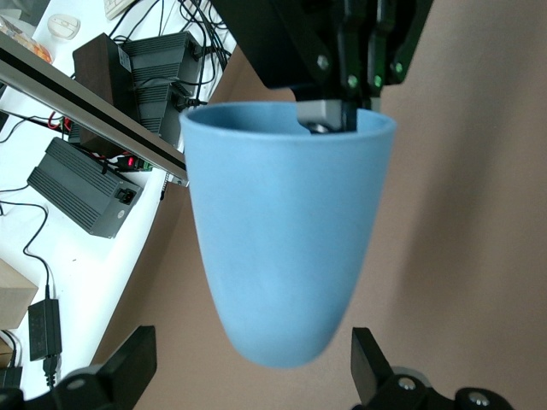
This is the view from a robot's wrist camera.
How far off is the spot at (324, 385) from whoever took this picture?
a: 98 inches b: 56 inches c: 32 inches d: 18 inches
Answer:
d
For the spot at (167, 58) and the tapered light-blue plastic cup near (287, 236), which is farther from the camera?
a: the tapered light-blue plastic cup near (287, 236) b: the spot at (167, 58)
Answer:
b
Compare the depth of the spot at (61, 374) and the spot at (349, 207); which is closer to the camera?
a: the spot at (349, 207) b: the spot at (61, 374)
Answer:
a
